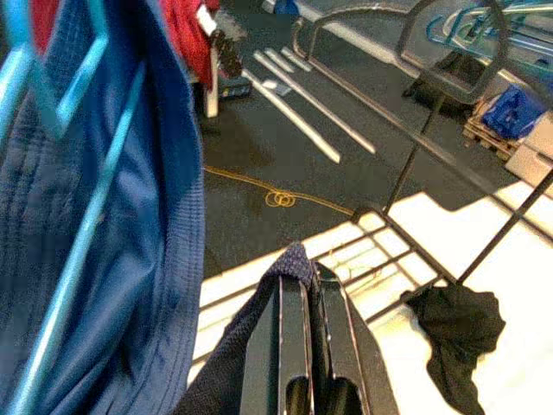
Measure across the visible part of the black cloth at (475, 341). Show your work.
Real size ≈ 19.1 cm
Endpoints: (430, 358), (501, 333)
Size in the image = sqrt((501 - 430)^2 + (358 - 333)^2) = 75 px
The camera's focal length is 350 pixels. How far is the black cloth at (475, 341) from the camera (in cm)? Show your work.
Distance = focal length * real size / size in the image = 350 * 19.1 / 75 = 89.1 cm
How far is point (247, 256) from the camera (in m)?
1.025
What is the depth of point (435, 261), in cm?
97.9
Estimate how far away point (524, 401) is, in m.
0.878
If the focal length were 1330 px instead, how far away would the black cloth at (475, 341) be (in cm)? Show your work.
Distance = focal length * real size / size in the image = 1330 * 19.1 / 75 = 338.7 cm
